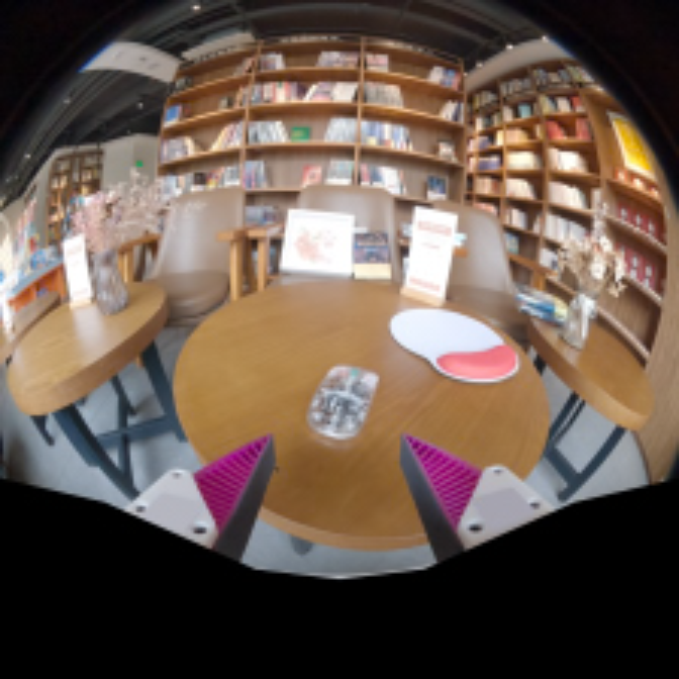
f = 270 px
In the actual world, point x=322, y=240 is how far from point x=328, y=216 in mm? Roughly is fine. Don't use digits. One hundred nineteen millimetres.
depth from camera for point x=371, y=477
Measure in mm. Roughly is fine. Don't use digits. Two hundred fourteen millimetres.
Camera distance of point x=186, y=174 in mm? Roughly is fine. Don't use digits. One thousand six hundred thirty-two millimetres.
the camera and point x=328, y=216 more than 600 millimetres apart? Yes.
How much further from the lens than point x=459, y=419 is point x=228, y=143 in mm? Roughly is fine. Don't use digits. One thousand two hundred fifty-six millimetres.
